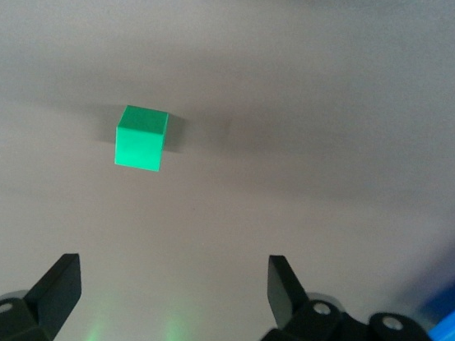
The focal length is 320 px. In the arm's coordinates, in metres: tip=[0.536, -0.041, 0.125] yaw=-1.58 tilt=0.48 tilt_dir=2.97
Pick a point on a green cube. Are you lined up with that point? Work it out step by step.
Green cube: at (141, 138)
Going straight down, the gripper lands at: (194, 145)
Offset right in the picture ≈ -0.036 m
Offset up in the picture ≈ 0.026 m
Picture right, in the arm's axes = (cos(yaw), sin(yaw)) = (cos(-1.58), sin(-1.58)) = (-0.009, -1.000)
Picture up, in the arm's axes = (-sin(yaw), cos(yaw)) = (1.000, -0.009)
Move = offset right × picture right + offset up × picture up = -0.036 × (-0.009, -1.000) + 0.026 × (1.000, -0.009) = (0.026, 0.036) m
Target = tip + move = (0.536, -0.041) + (0.026, 0.036) = (0.562, -0.005) m
Distance to move = √(0.026² + 0.036²) = 0.044 m
Lined up (within 0.02 m)? 0.044 ≥ 0.02, so no
